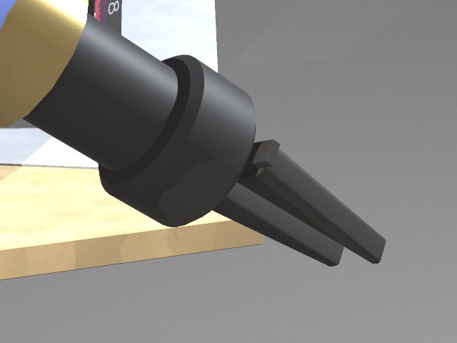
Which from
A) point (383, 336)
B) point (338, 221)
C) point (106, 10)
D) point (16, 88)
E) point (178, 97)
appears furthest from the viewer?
point (383, 336)

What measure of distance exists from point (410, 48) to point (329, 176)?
2.082 ft

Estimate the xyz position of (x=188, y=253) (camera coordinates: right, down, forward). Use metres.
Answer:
(-0.030, 0.060, 0.922)

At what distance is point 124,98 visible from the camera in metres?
0.61

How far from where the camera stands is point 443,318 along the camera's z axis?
73.41 inches

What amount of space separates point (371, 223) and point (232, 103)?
58.22 inches

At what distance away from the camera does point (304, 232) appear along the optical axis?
72.7cm

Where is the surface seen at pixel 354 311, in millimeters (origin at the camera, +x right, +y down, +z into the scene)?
(187, 207, 1866)

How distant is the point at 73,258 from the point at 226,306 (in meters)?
0.98

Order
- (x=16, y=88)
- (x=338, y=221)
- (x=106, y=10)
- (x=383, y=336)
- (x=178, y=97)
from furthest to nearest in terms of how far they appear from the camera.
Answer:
(x=383, y=336) > (x=106, y=10) > (x=338, y=221) > (x=178, y=97) > (x=16, y=88)

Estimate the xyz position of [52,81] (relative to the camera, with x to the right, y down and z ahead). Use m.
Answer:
(-0.081, -0.041, 0.577)

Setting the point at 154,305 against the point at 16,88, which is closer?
the point at 16,88

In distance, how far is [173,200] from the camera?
0.63 meters

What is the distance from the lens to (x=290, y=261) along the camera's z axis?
6.478ft

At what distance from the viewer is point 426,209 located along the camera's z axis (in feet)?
7.03

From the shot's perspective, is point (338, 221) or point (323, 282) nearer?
point (338, 221)

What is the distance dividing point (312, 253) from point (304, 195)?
79mm

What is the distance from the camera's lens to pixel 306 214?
671 millimetres

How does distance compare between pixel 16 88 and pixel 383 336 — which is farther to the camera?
pixel 383 336

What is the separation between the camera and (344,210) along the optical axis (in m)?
0.69

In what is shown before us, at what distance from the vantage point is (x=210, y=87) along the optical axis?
0.63m

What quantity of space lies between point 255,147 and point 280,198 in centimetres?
3.5
